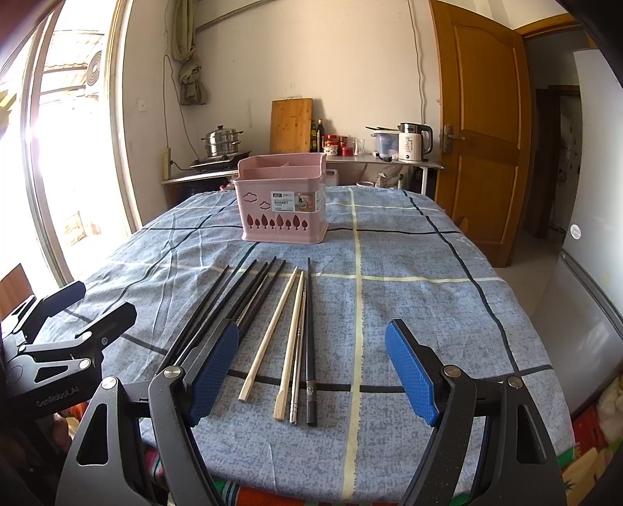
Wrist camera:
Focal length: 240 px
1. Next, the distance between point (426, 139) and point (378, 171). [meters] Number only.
0.55
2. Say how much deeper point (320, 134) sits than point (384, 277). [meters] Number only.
1.26
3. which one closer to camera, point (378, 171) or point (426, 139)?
point (426, 139)
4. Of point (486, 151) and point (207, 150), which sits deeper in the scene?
point (207, 150)
